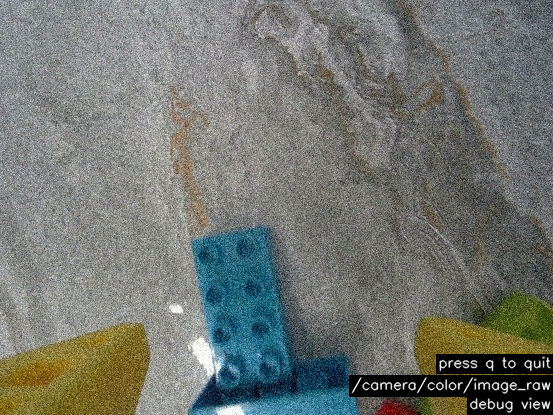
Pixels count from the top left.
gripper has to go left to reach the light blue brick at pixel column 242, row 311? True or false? True
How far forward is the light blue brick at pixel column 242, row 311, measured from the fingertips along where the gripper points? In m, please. Roughly 0.038 m.
